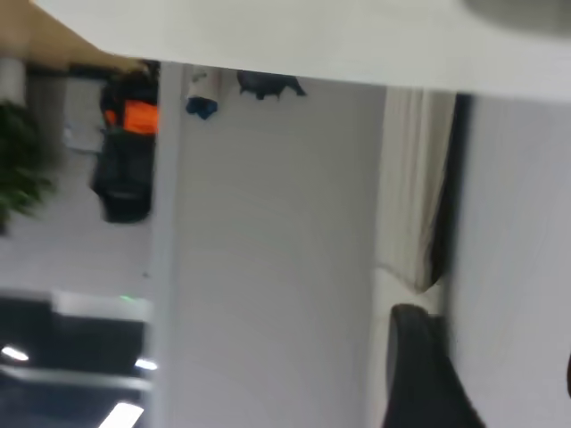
Question: Work out which of the spot at pixel (x=384, y=253) and the spot at pixel (x=219, y=65) is closer to the camera.
[A] the spot at pixel (x=219, y=65) [B] the spot at pixel (x=384, y=253)
Answer: [A]

Question: Range to the spot at pixel (x=276, y=203)?
[A] 1.54 m [B] 1.04 m
Answer: [A]

Question: The spot at pixel (x=259, y=74) and the spot at pixel (x=113, y=305): which one is nearer to the camera?
[A] the spot at pixel (x=259, y=74) [B] the spot at pixel (x=113, y=305)
Answer: [A]

Question: Find the real distance, not the image one, between the spot at pixel (x=219, y=65) and the spot at pixel (x=242, y=110).
[A] 0.88 m [B] 0.19 m [C] 0.41 m [D] 0.09 m
Answer: [A]

Question: Estimate the camera's range to the spot at pixel (x=242, y=110).
[A] 1.50 m [B] 0.72 m [C] 3.15 m [D] 6.60 m
Answer: [A]

Question: Camera distance of the spot at pixel (x=171, y=361)?
[A] 0.80 m [B] 1.61 m
Answer: [B]

